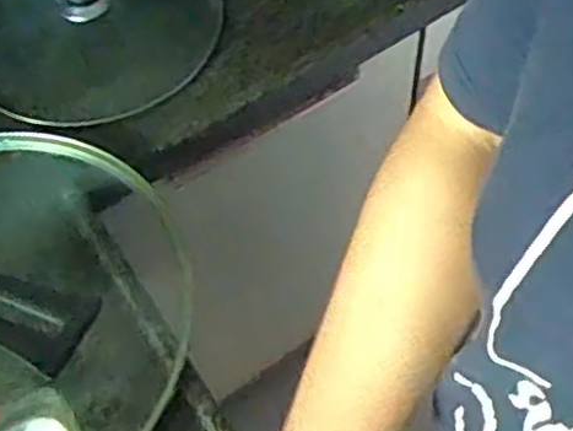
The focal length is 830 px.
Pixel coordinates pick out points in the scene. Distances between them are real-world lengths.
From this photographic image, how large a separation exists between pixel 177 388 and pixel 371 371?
0.861ft

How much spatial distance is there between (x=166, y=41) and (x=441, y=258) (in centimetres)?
50.7

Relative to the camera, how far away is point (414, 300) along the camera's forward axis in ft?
1.248

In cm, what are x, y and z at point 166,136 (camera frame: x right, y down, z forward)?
(-10.5, -6.9, 72.6)

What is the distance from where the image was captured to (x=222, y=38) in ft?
2.634

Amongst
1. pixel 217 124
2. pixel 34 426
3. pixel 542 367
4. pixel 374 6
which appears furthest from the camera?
pixel 374 6

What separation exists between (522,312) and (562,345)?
17mm

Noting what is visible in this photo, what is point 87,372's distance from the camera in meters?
0.660

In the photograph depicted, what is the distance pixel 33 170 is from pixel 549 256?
562 mm

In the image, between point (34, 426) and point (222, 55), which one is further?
point (222, 55)

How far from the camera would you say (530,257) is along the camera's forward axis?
25.9 centimetres

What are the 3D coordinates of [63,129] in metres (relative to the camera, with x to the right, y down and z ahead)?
(-0.200, -0.077, 0.741)

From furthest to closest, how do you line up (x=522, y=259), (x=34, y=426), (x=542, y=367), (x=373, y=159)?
(x=373, y=159), (x=34, y=426), (x=542, y=367), (x=522, y=259)

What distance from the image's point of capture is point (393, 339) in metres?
0.383

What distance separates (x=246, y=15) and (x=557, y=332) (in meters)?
0.614

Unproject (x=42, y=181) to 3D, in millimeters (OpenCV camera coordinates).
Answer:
(-212, -30, 720)

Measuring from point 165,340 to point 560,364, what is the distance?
39.7 cm

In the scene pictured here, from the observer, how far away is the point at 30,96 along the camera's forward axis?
765 mm

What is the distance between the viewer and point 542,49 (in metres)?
0.267

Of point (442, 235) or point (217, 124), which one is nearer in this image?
point (442, 235)

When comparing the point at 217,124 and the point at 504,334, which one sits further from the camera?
the point at 217,124

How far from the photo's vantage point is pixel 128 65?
2.557 feet

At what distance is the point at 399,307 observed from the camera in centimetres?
38.2
